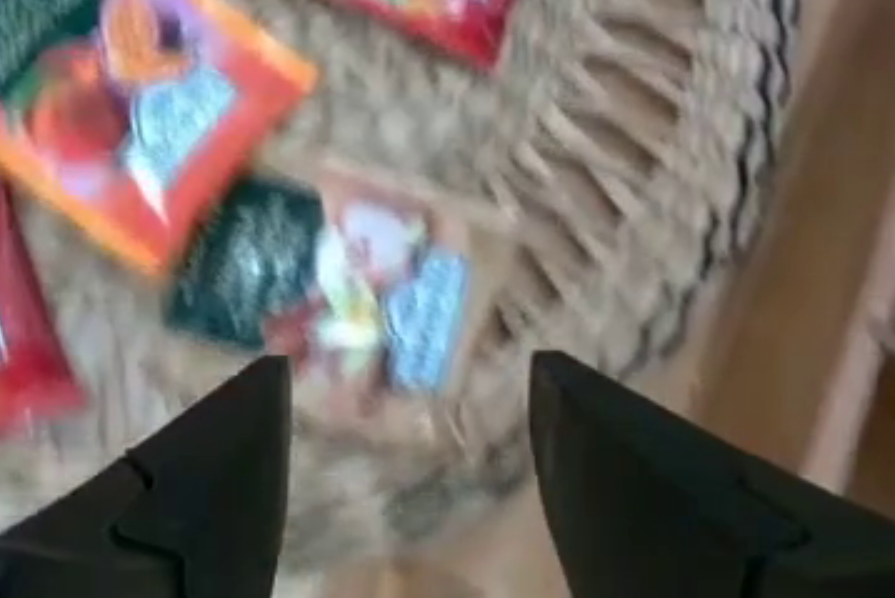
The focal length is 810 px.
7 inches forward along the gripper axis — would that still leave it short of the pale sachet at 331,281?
No
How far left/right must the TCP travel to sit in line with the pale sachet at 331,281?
0.5 inches left
